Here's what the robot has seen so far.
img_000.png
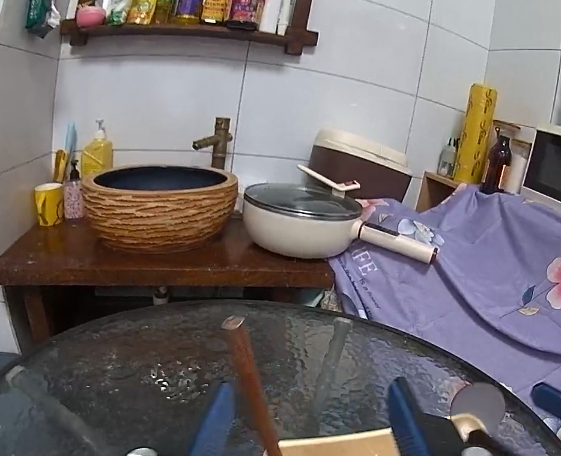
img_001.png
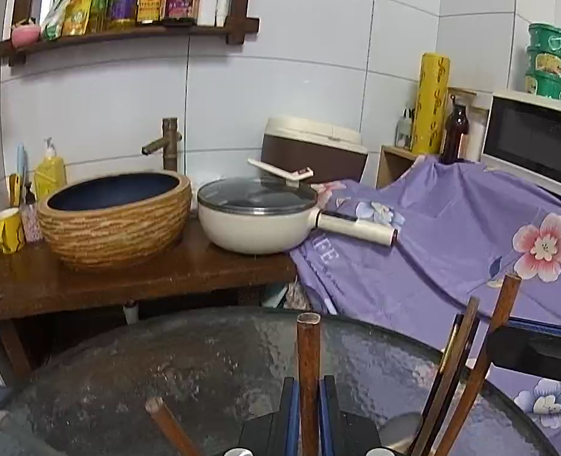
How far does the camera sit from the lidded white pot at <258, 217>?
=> 763 mm.
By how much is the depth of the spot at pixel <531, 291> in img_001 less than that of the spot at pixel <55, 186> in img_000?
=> 251 mm.
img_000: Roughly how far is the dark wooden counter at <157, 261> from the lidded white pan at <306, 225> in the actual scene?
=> 323 mm.
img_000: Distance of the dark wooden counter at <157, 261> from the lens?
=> 742 mm.
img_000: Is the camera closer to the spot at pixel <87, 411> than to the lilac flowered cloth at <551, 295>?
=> Yes.
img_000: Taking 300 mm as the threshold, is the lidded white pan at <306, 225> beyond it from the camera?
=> Yes.
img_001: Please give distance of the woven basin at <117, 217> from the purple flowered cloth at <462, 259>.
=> 771 mm.
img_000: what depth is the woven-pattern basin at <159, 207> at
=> 711 mm.
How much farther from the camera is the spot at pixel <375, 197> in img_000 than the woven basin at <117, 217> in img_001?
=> 334 mm.
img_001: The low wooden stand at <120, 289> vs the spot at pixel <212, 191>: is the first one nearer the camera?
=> Yes.
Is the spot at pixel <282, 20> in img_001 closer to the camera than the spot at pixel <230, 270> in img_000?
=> No.
